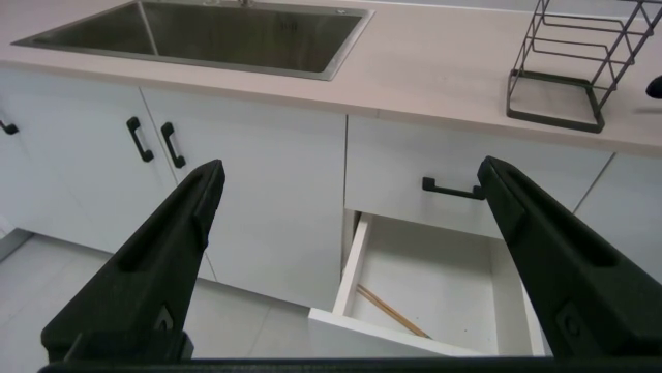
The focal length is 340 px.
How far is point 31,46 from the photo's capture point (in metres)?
0.689

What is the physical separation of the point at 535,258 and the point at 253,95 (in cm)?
49.9

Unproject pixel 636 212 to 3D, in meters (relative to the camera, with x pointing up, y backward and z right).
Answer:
(-0.030, -0.509, 0.463)

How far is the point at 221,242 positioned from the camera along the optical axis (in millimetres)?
841

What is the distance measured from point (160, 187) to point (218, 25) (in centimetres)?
47.5

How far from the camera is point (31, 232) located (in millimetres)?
1197

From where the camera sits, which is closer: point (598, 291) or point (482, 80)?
point (598, 291)

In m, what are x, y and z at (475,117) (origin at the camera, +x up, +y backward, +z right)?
(0.105, -0.471, 0.203)

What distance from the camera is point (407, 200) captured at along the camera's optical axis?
607 mm

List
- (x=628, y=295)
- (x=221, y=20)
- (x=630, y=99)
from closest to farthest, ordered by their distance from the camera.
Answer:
(x=628, y=295)
(x=630, y=99)
(x=221, y=20)

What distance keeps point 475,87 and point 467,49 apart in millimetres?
181

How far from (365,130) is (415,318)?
0.400 meters

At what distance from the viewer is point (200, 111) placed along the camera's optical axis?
1.956 ft

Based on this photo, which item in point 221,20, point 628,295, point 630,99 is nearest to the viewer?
point 628,295

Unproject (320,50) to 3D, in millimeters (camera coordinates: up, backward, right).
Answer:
(371, -883, -25)

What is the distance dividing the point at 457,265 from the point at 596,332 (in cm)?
74.7

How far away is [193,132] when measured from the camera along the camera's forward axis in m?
0.632

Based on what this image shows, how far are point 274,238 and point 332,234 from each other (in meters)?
0.146

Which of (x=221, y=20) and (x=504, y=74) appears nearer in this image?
(x=504, y=74)

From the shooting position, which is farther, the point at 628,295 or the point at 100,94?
the point at 100,94

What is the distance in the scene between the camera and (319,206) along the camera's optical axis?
672 mm

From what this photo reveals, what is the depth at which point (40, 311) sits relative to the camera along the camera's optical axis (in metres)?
1.025

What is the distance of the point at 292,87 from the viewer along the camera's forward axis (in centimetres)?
53.9
